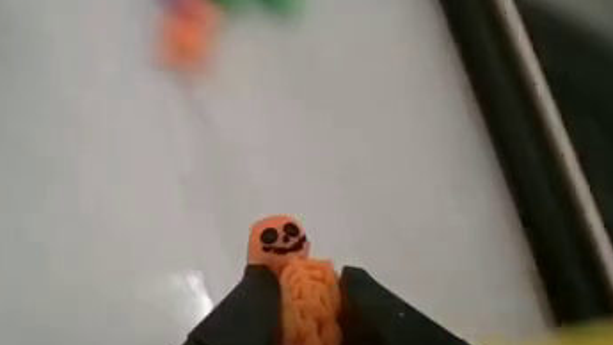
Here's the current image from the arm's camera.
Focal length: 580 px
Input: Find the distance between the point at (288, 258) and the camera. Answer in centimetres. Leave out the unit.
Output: 10.7
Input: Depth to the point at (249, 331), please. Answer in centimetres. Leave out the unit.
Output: 7.7
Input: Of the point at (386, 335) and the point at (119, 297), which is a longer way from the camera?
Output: point at (119, 297)
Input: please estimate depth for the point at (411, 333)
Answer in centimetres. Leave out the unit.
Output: 7.8
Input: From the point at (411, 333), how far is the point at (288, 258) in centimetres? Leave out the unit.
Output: 3.4
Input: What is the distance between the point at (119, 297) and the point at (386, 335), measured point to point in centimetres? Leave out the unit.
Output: 15.1
